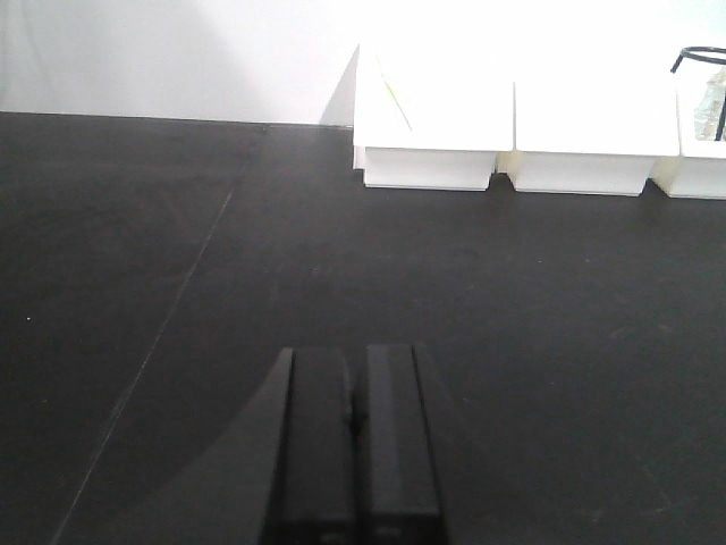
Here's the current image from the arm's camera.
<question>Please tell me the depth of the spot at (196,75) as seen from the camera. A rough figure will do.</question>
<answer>746 millimetres</answer>
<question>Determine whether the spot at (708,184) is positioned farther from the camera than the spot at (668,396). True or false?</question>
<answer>True</answer>
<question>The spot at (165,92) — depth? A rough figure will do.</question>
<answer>759 millimetres</answer>
